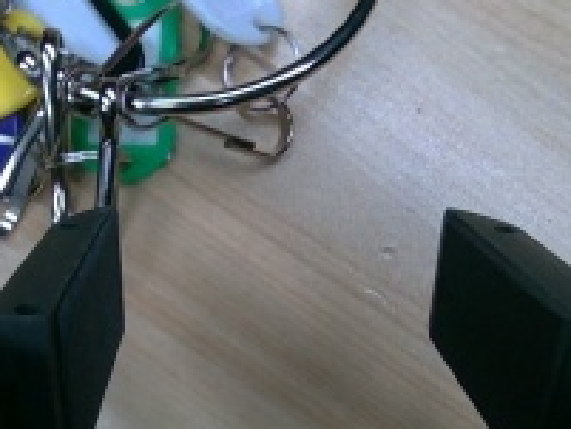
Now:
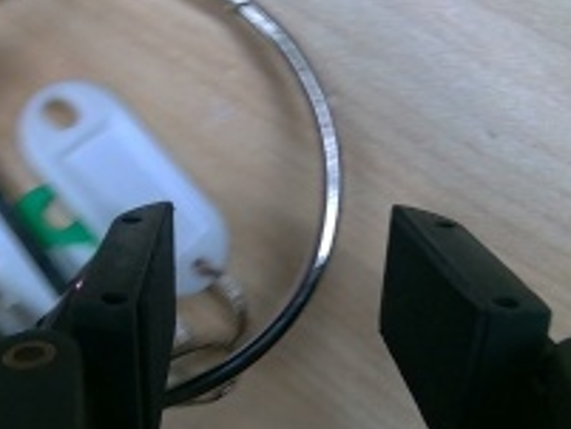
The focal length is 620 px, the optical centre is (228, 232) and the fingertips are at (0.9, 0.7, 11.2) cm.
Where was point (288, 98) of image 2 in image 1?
out of view
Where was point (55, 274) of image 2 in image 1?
[127, 36]
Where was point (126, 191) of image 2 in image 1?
out of view
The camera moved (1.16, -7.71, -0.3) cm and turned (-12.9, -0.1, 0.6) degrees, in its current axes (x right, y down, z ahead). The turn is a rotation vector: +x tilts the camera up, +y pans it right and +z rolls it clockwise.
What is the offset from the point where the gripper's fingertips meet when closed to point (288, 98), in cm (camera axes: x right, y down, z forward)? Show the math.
Same point in image 1: out of view, so can't triangulate
Depth: about 12.3 cm
Right of the camera = (x - centre x) * depth / focal length = (288 - 228) * 12.3 / 620 = 1.2 cm
Down from the camera = (y - centre y) * depth / focal length = (98 - 232) * 12.3 / 620 = -2.7 cm
From the fingertips = (right, down, depth) - fingertips = (1.2, -2.7, 12.3) - (0.9, 0.7, 11.2) = (0.3, -3.4, 1.1) cm
Is that point where the fingertips would close? no
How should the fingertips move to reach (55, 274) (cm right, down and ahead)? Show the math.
Same point in image 1: (127, 36)
Lens distortion: small
Corrected for the turn = (127, 36) rotated by (12.9, 0.1, -0.6) degrees = (114, -131)
Shift in y = -131 - 274 = -405 px
Pixels from centre = -131 - 232 = -363 px
Depth = (focal length * move down - pixels from centre * move ahead) / shift = (620 * (-7.71) - (-363) * (-0.3)) / (-405) = (-4780.2 - 108.9) / (-405) = -4889.1 / (-405) = 12.1 cm
Right of the camera = (x - centre x) * depth / focal length = (55 - 228) * 12.1 / 620 = -3.4 cm
Down from the camera = (y - centre y) * depth / focal length = (274 - 232) * 12.1 / 620 = 0.8 cm
From the fingertips = (right, down, depth) - fingertips = (-3.4, 0.8, 12.1) - (0.9, 0.7, 11.2) = (-4.3, 0.1, 0.9) cm
Is that point where the fingertips would close? maybe
